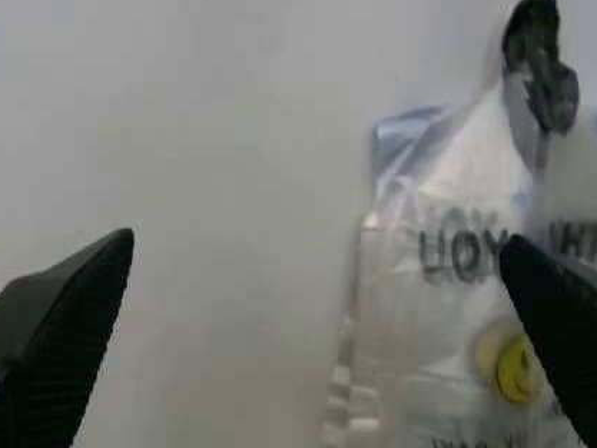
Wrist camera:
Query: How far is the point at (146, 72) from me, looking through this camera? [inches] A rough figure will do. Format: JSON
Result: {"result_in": 16}
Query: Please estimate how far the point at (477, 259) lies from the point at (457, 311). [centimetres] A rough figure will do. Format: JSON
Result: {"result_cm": 4}
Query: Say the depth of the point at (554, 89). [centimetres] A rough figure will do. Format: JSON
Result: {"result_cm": 44}
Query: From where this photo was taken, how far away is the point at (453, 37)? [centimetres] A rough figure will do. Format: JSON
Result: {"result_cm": 46}
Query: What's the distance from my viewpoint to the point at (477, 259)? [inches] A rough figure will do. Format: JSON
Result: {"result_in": 17}
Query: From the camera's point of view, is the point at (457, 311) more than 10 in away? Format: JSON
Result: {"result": true}
